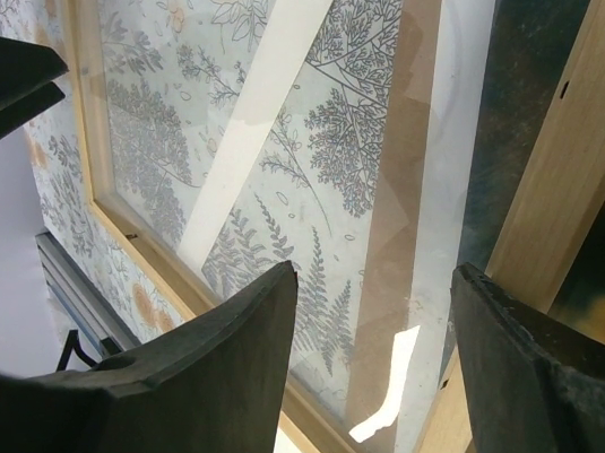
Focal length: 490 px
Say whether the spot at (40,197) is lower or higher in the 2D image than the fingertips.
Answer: higher
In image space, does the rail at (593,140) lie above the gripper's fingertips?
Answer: yes
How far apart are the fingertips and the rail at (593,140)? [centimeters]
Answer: 7.2 centimeters
